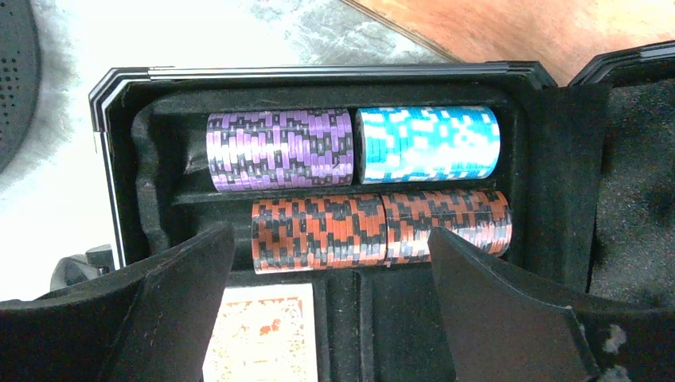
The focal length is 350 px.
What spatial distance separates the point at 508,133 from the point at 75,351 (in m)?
0.189

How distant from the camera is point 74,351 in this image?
62mm

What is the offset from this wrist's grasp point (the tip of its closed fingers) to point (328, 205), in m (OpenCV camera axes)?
(-0.002, -0.010, 0.027)

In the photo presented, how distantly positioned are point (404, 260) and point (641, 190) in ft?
0.380

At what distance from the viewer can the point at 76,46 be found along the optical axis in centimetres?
18.6

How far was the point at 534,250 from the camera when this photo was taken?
0.180 meters

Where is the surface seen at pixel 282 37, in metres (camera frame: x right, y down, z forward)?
(-0.035, -0.086, 0.196)

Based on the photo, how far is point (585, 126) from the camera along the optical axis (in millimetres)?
160

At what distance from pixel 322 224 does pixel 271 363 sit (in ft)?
0.309

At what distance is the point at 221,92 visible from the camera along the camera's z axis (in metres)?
0.164

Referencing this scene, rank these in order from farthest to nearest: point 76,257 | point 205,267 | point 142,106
point 76,257 > point 142,106 > point 205,267

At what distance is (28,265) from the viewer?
20.3cm

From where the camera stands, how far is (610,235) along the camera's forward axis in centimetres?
17.1

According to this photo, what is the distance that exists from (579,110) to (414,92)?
7.7 cm

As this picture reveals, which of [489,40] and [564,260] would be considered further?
[489,40]

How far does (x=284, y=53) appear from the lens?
0.198 metres

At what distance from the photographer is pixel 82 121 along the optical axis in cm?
19.3

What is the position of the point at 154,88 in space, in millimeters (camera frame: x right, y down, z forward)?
(-85, -45, 153)

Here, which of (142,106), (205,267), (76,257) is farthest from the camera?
(76,257)

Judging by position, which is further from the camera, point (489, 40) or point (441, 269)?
point (489, 40)

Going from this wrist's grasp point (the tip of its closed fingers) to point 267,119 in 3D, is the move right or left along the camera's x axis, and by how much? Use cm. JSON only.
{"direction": "left", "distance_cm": 3.1}

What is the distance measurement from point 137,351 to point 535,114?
0.184m

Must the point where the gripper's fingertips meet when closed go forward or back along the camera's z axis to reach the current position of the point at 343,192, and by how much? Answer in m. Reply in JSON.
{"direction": "forward", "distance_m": 0.039}

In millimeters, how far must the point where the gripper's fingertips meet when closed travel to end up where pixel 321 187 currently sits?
43

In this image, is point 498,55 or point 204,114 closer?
point 204,114

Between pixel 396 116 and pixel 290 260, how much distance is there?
0.289ft

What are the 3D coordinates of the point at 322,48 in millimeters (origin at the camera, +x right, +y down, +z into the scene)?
(-12, -82, 199)
